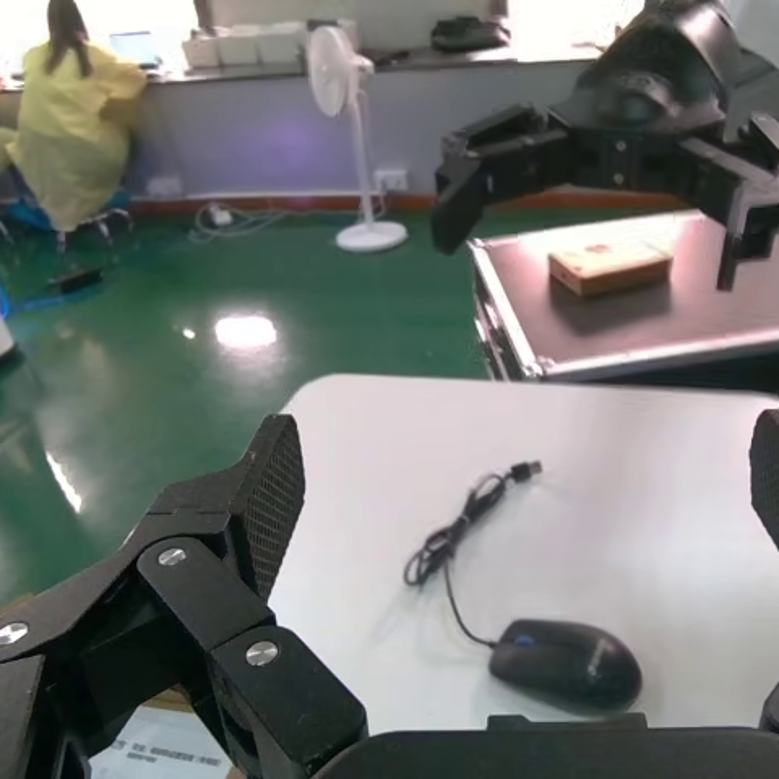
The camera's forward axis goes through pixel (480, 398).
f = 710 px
<question>Taking the camera as the origin, where is the black mouse? Express it as x, y, z in mm along x right, y down, z forward.</question>
<answer>57, 192, 521</answer>
